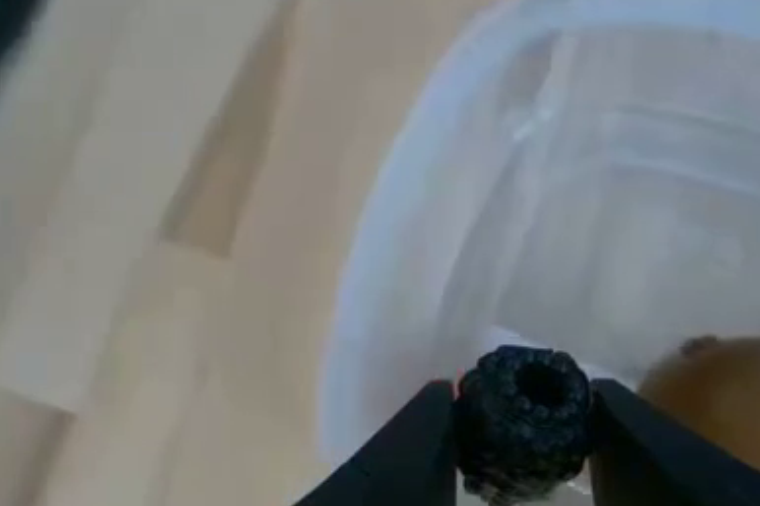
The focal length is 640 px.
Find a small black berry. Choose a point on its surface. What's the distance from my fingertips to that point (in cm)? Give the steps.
Where the fingertips would meet: at (528, 409), depth ≈ 10.9 cm
Small black berry: at (520, 412), depth ≈ 9.5 cm
Ahead = object depth − fingertip depth = 9.5 − 10.9 = -1.4 cm
Right of the fingertips ≈ -0.3 cm
Down from the fingertips ≈ -0.2 cm
Total distance = √(ahead² + right² + down²) = √((-1.4)² + (-0.3)² + (-0.2)²) = 1.4 cm
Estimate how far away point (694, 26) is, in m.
0.211
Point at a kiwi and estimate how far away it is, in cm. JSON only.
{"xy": [753, 406], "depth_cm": 14.0}
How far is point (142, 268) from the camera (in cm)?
23.5
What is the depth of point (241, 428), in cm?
21.7
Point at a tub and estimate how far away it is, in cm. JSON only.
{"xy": [654, 178], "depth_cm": 20.5}
